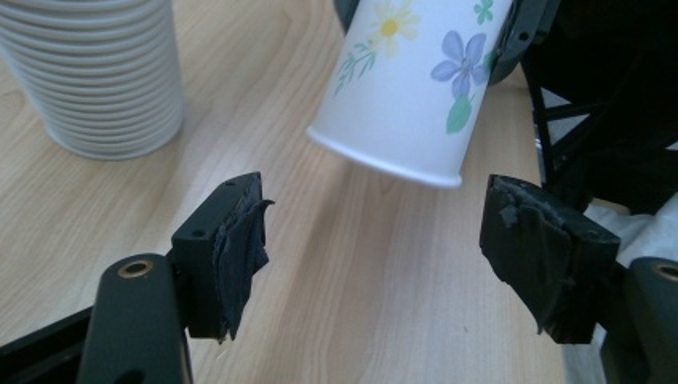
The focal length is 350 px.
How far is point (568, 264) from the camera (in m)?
0.064
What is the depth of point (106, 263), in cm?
16.3
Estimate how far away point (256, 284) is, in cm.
17.7
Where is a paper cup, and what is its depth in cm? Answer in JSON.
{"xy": [408, 80], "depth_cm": 11.3}
